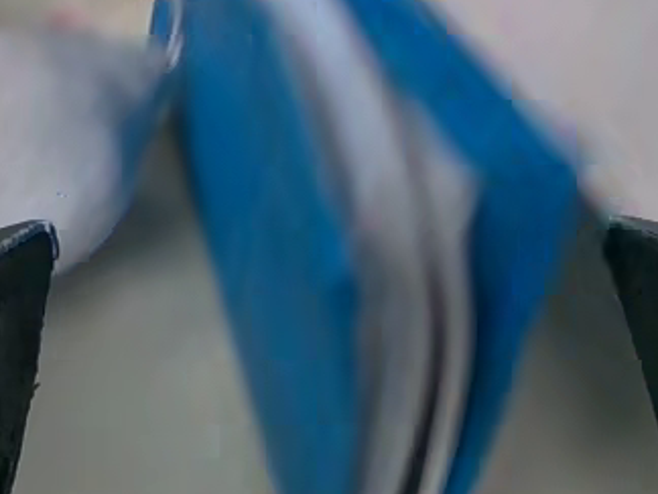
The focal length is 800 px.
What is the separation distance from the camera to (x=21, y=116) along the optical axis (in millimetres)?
150

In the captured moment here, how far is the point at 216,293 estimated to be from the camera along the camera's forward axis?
0.170m

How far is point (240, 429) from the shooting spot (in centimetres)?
14.9

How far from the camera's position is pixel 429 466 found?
9.9cm

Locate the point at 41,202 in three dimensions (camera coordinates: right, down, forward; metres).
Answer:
(-0.054, -0.008, 0.145)

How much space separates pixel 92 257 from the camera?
178 mm

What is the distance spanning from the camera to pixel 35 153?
0.147m

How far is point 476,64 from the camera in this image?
8.7cm

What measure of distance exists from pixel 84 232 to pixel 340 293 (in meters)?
0.078

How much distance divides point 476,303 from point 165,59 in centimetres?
11.2

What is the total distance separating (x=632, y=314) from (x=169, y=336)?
96 millimetres

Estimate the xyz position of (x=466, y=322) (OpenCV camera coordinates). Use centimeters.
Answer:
(1.5, 0.8, 8.9)

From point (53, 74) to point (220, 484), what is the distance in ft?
0.284

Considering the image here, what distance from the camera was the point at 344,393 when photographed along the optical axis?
0.095 meters

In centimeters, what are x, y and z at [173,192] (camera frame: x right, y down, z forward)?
(-3.8, -1.3, 18.9)

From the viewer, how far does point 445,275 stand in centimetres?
8.8
